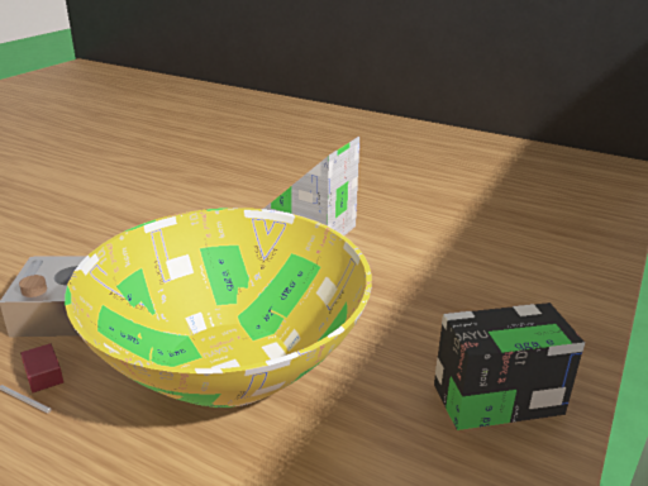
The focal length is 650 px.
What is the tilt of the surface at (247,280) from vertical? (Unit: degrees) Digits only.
39
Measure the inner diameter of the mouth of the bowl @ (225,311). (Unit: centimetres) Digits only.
24.3
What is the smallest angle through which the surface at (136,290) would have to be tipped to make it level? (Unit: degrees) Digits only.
54
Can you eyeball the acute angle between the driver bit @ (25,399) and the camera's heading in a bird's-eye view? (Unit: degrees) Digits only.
62
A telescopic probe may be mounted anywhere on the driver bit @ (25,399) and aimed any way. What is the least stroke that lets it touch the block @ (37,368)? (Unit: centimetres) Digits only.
0.6
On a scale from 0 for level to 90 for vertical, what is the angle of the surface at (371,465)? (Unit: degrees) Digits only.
0
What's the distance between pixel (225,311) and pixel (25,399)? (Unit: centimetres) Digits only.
19.4
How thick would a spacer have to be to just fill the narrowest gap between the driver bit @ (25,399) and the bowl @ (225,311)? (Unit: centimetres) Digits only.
7.2
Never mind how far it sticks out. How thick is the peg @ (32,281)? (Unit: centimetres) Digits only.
2.3
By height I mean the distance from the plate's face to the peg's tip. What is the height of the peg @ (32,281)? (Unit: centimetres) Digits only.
1.1
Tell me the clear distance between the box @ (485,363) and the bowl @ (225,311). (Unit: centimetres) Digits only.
6.4
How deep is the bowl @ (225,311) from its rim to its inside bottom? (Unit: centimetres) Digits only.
9.4
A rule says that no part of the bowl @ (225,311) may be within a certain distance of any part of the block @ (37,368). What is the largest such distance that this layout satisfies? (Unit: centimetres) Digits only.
5.6
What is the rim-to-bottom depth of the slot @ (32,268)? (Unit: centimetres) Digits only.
0.6
